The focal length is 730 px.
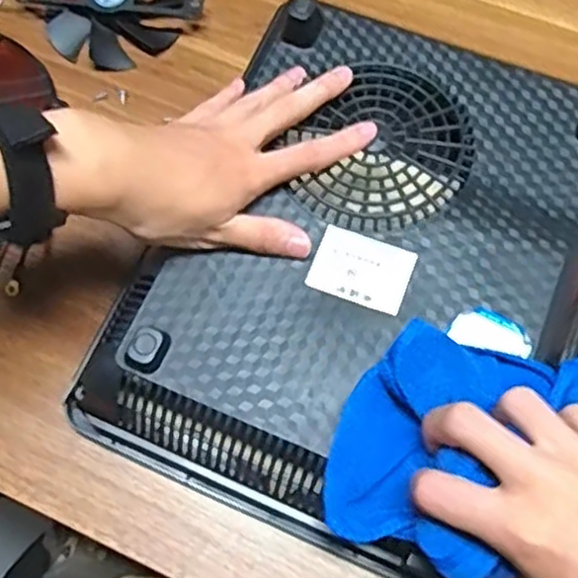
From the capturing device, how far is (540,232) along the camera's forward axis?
42.8 centimetres

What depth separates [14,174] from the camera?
0.33 metres

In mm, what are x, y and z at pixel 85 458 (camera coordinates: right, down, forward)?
(-122, 102, 435)

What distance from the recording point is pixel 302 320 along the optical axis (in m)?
0.41

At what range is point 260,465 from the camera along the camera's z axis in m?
0.40

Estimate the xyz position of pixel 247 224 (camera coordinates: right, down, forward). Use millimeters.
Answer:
(-24, -36, 412)

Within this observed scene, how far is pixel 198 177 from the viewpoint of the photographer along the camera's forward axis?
1.284 feet

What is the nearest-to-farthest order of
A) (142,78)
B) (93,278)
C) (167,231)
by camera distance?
(167,231) < (93,278) < (142,78)

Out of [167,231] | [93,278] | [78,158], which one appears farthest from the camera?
[93,278]

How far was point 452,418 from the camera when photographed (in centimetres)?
32.4

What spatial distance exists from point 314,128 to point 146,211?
13.6 centimetres

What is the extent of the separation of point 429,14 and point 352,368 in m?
0.32

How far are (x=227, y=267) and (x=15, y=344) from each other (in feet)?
0.50

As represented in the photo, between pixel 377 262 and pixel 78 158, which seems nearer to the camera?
pixel 78 158

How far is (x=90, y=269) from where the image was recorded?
470mm

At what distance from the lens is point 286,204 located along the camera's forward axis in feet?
1.44

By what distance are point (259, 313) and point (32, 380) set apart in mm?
156

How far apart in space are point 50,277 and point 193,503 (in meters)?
0.17

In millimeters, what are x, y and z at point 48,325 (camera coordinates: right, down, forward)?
(-154, 23, 464)

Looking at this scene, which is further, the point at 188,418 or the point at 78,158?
the point at 188,418

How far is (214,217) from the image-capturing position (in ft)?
1.32

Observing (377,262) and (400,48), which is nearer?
(377,262)

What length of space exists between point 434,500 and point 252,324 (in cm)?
14.3
